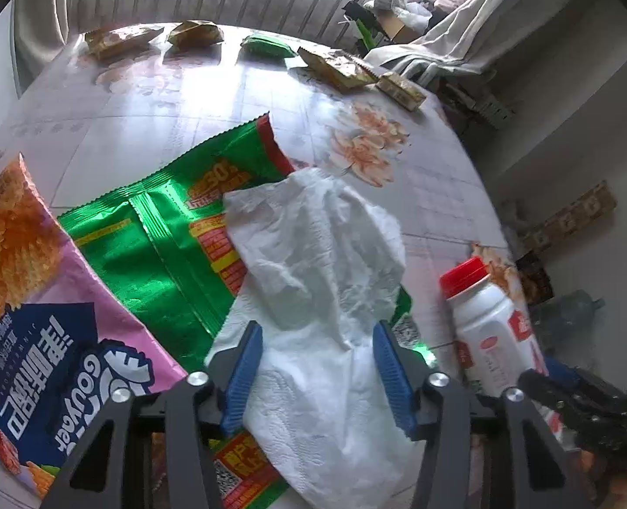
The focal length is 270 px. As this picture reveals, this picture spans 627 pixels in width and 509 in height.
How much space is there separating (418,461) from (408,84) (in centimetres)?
47.7

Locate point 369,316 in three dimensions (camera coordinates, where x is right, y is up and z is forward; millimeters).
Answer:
(27, -29, 124)

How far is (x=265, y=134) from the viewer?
14.8 centimetres

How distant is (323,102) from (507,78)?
119.0cm

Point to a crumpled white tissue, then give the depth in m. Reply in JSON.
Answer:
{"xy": [314, 276], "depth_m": 0.123}

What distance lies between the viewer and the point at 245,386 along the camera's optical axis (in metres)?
0.084

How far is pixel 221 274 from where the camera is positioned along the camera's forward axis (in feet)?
0.440

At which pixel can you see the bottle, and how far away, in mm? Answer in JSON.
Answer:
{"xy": [489, 328], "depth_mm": 159}

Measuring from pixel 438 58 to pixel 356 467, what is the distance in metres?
1.149

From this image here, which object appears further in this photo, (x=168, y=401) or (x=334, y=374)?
(x=334, y=374)

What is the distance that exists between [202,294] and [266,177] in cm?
8.0

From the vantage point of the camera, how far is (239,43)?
11.38 inches

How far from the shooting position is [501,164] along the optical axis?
1036 mm

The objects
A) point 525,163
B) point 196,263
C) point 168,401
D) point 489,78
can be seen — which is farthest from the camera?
point 525,163

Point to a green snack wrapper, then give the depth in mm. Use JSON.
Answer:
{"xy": [148, 241], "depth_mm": 125}

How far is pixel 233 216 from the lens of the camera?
0.143m

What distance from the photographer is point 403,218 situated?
0.224m

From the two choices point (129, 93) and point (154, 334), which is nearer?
point (154, 334)

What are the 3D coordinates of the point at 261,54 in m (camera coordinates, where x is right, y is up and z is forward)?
(-0.070, 0.273, 0.288)

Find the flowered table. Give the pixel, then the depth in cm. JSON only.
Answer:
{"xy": [174, 101], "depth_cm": 19.1}

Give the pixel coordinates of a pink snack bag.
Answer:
[52,354]

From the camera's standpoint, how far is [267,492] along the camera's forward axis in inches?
3.48
